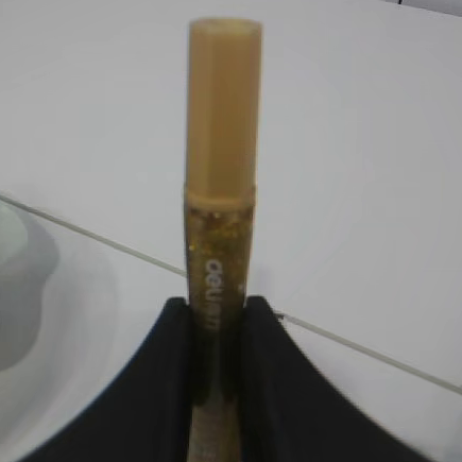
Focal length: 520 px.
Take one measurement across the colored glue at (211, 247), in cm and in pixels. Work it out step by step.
Real span ≈ 1.3 cm
Opposite edges: (186, 247), (251, 249)
Apparent span = √((251 − 186)² + (249 − 247)²) = 65 px
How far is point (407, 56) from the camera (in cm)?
60.5
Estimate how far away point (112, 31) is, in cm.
63.7
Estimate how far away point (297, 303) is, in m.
0.339
